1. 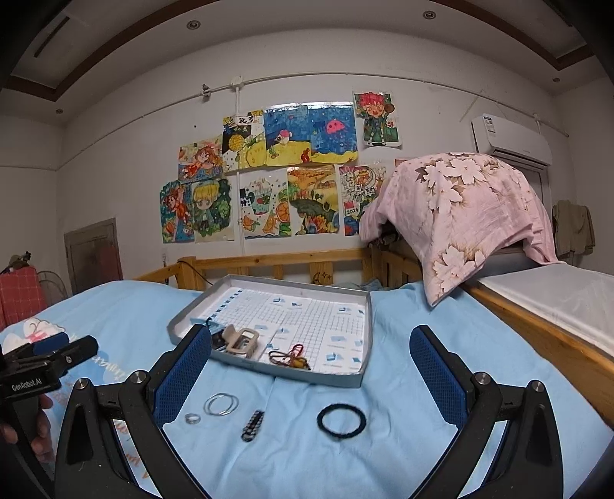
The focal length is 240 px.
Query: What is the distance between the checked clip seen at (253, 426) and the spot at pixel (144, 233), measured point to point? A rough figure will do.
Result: Roughly 151 cm in a straight line.
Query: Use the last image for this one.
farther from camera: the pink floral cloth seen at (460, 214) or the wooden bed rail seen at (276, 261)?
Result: The wooden bed rail is more distant.
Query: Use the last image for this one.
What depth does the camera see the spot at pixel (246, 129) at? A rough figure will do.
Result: Roughly 115 cm from the viewpoint.
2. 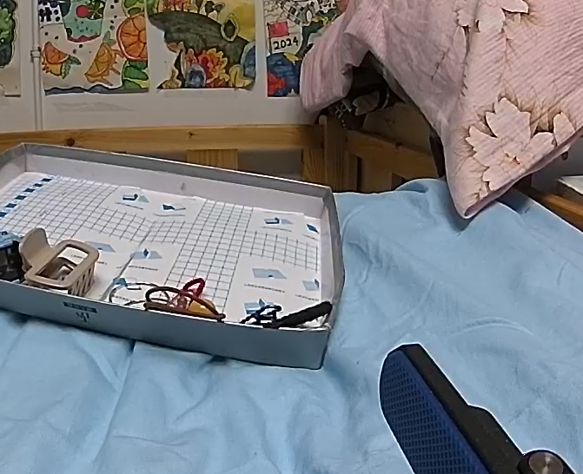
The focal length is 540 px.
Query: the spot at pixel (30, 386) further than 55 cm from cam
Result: No
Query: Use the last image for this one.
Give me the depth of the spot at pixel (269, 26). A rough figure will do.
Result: Estimated at 121 cm.
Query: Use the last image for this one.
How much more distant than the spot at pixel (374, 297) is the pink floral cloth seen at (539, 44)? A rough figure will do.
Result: Something like 11 cm.
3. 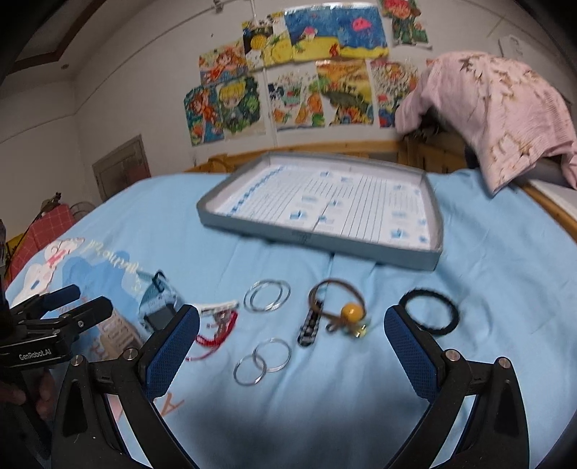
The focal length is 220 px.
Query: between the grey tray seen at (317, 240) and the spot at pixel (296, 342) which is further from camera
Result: The grey tray seen at (317, 240).
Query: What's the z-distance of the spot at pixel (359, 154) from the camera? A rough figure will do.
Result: Close to 101 cm.
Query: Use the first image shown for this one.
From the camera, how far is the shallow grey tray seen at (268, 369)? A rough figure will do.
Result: That's 31 cm.
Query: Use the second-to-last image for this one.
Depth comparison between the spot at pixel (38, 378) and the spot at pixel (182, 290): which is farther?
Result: The spot at pixel (182, 290) is the farther one.
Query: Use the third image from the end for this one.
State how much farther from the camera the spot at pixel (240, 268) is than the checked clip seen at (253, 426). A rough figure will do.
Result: Around 101 cm deeper.
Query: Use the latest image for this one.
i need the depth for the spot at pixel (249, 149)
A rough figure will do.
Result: The camera is 116 cm from the spot at pixel (249, 149).
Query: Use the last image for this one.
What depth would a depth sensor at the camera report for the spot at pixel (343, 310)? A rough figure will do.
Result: Roughly 17 cm from the viewpoint.
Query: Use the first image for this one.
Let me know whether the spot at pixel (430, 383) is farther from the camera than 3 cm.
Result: Yes
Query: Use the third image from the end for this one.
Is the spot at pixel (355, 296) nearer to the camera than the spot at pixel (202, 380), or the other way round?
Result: The spot at pixel (202, 380) is in front.
